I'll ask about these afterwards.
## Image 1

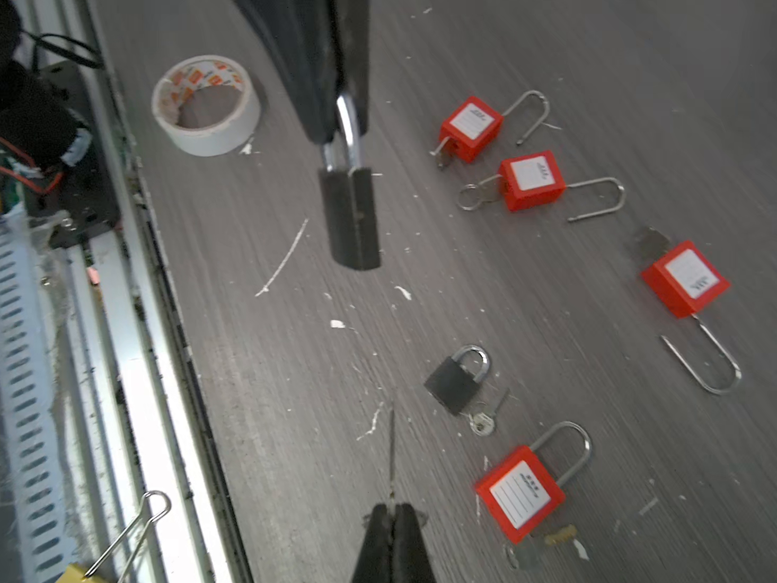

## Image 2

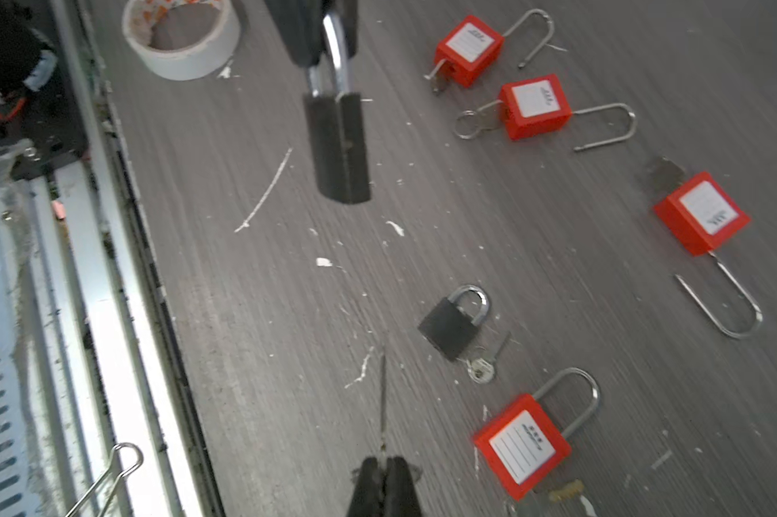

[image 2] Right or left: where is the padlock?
right
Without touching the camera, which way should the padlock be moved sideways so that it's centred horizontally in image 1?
left
